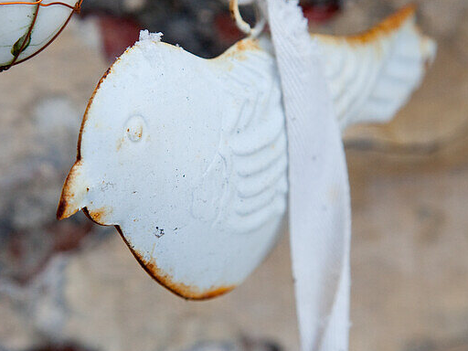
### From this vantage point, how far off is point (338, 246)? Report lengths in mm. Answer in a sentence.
Point (338, 246) sits about 248 mm away.

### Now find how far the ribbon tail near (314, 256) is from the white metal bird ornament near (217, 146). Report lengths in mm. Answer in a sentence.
I'd say 36 mm.

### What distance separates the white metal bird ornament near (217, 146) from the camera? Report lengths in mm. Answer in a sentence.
It's about 223 mm away.

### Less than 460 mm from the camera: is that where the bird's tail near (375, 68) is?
yes

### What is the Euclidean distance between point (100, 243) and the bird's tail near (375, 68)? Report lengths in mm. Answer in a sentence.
I get 78 mm.

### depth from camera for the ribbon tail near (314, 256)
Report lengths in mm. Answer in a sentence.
The depth is 247 mm.

